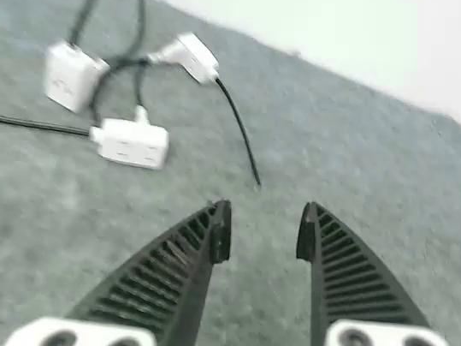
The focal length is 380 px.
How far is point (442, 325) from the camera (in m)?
0.35
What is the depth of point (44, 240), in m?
0.25
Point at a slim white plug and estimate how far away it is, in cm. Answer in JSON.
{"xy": [128, 142], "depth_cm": 30.1}
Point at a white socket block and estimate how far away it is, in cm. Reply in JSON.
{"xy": [73, 74], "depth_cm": 29.7}
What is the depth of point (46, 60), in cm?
34.7
